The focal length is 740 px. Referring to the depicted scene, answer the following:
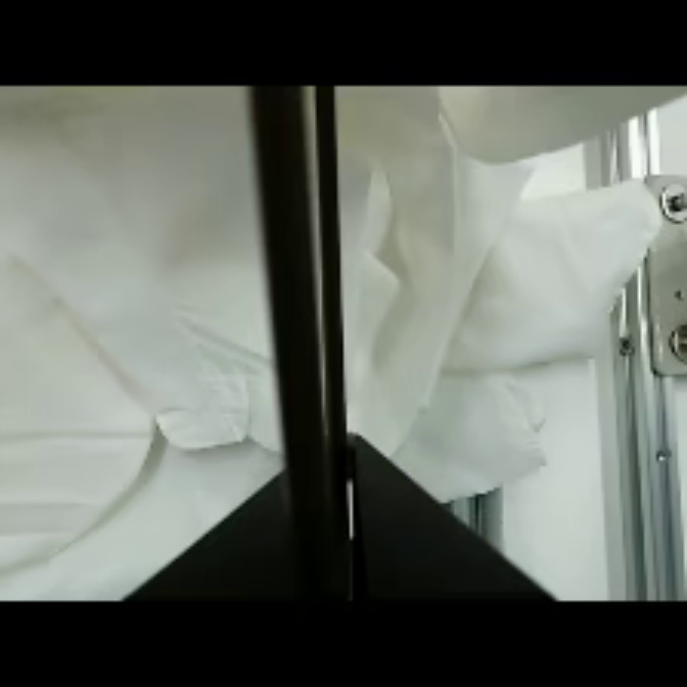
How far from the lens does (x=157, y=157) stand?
0.898ft

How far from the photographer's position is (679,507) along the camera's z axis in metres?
0.36

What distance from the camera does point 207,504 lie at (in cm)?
28.1

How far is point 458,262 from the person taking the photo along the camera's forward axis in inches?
12.03

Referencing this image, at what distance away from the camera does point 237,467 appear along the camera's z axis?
0.29 meters

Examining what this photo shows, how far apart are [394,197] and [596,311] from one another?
0.11 metres

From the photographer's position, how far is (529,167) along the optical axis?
0.31 m

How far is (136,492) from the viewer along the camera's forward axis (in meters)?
0.27

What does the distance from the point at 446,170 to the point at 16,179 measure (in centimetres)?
16.3

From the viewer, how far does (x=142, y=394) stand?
271mm

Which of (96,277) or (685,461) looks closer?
(96,277)

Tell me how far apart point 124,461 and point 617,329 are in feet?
0.80

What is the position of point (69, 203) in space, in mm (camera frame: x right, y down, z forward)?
(-90, -54, 263)

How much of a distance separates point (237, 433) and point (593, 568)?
19.1 cm

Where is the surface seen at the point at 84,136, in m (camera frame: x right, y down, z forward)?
(-0.085, -0.079, 0.265)

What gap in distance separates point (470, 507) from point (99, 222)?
7.85 inches

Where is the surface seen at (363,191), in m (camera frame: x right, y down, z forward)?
(0.017, -0.066, 0.295)

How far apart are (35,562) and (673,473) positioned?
0.29m

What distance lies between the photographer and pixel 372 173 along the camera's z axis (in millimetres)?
298

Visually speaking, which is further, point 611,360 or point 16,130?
point 611,360
